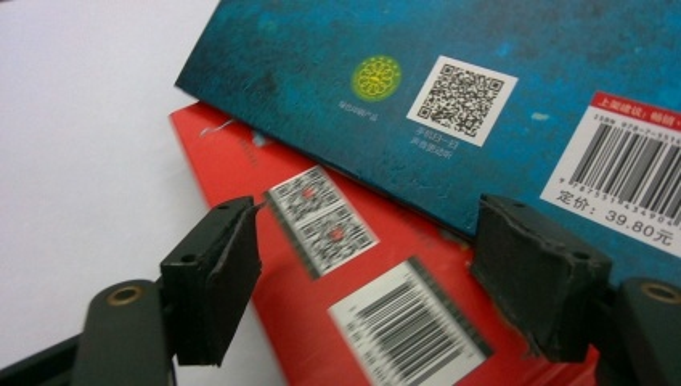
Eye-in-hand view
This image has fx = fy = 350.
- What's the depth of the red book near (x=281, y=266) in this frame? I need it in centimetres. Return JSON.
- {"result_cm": 10.3}
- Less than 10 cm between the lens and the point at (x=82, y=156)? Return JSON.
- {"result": false}
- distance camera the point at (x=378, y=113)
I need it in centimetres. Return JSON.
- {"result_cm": 13.2}
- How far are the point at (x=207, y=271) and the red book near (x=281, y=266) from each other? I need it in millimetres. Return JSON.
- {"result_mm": 36}
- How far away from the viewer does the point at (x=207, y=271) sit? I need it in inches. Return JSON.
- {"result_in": 2.7}
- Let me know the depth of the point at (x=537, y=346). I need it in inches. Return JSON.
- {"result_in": 2.7}
